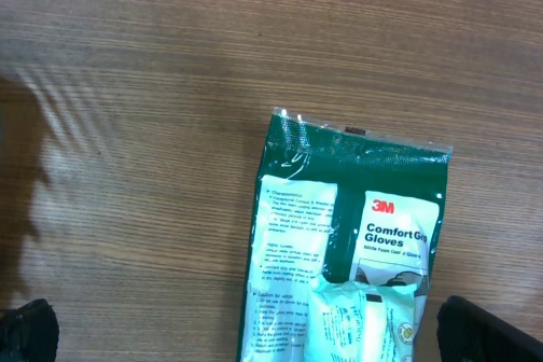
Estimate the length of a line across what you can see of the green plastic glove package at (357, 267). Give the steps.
Physical size ~ 12.8 cm
Opposite edges: (250, 246), (429, 282)
Size in pixels = sqrt((429 - 250)**2 + (282 - 246)**2) = 183 px
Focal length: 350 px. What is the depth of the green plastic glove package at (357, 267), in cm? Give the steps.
Depth = focal length * physical size / size in pixels = 350 * 12.8 / 183 = 24.5 cm
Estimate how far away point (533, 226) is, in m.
0.271
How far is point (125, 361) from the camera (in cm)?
23.1
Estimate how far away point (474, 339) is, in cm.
7.0
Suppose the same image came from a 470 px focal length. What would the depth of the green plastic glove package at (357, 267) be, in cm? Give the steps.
Depth = focal length * physical size / size in pixels = 470 * 12.8 / 183 = 32.9 cm
